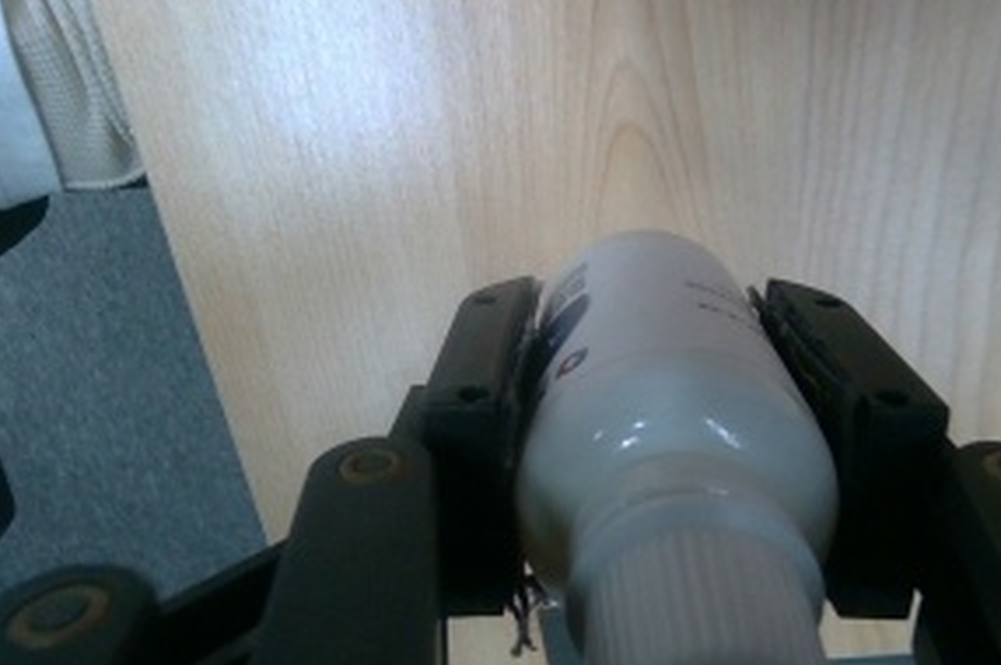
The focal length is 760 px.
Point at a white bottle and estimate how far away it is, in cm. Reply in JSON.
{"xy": [673, 477], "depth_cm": 6.6}
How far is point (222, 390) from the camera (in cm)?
22.4
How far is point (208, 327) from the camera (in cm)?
21.5
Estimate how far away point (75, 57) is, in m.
0.226
